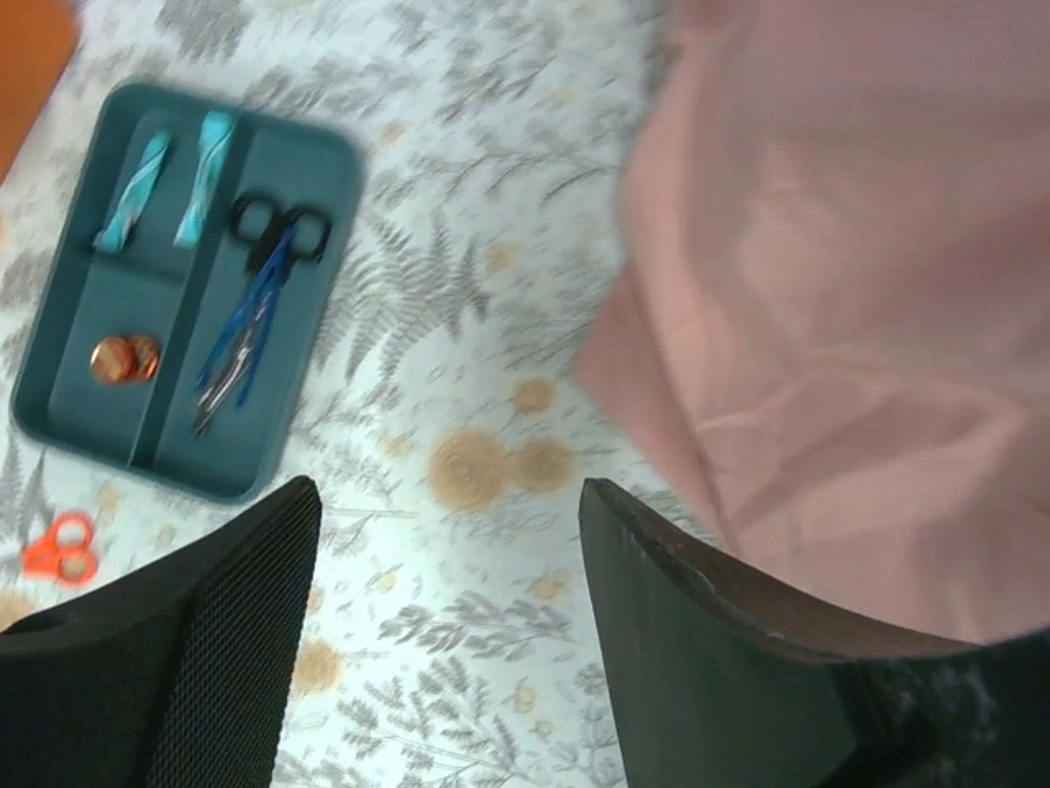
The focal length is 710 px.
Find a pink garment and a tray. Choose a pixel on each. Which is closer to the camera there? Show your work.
Pink garment: at (945, 460), depth ≈ 25.2 cm
Tray: at (158, 291), depth ≈ 41.8 cm
Depths: 25.2 < 41.8
Closer to the camera: pink garment
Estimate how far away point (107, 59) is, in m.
0.429
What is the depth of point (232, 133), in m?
0.405
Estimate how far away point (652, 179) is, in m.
0.339
